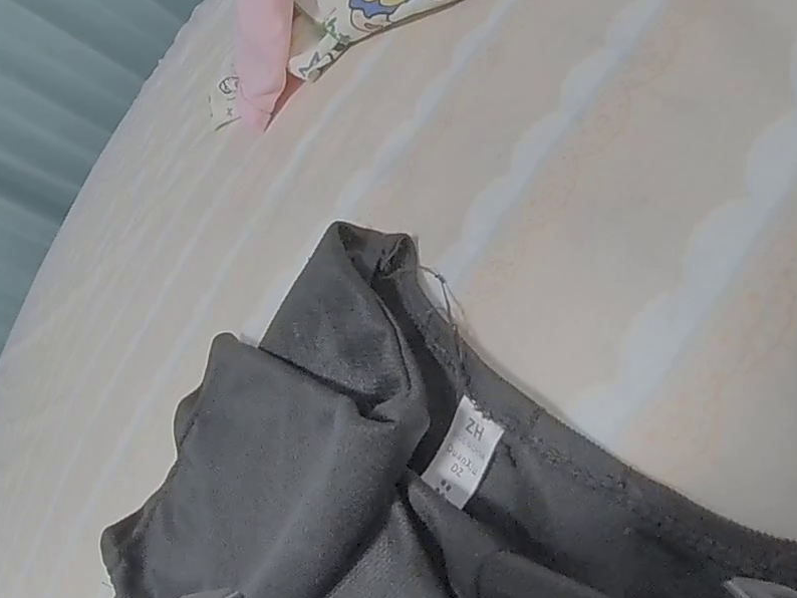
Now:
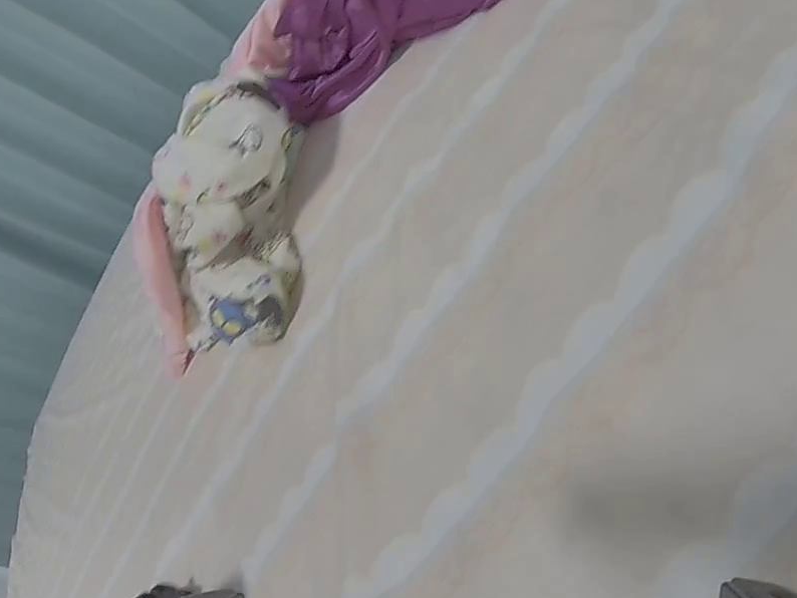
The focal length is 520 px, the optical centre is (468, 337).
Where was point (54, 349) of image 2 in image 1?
[15, 297]
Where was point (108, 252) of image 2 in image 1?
[81, 185]
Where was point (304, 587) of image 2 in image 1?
[676, 122]
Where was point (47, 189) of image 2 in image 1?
[18, 111]
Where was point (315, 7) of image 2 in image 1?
out of view
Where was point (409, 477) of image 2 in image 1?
out of view
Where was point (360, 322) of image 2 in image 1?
out of view
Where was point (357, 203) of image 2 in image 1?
out of view
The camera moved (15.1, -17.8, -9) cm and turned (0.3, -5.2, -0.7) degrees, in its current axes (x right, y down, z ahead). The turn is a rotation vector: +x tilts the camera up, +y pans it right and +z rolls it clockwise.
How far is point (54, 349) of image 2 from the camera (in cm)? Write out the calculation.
Match in image 1: (15, 297)
Lens distortion: too large to triangulate
Depth ≈ 153.5 cm
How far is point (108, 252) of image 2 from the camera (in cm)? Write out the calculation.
Match in image 1: (81, 185)
Lens distortion: too large to triangulate
Depth ≈ 147.0 cm
